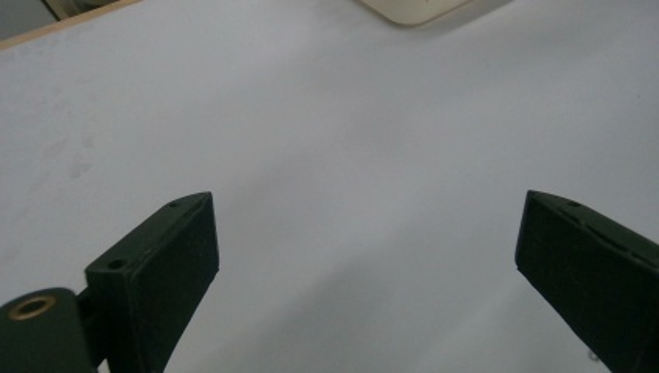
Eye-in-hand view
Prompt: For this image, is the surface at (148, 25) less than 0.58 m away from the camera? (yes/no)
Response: Yes

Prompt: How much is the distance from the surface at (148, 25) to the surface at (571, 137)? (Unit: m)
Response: About 0.324 m

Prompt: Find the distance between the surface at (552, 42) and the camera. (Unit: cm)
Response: About 23.0 cm

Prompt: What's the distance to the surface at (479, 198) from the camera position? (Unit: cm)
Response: About 16.6 cm

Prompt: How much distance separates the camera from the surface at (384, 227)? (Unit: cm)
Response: About 16.1 cm

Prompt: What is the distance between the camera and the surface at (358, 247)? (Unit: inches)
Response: About 6.1 in

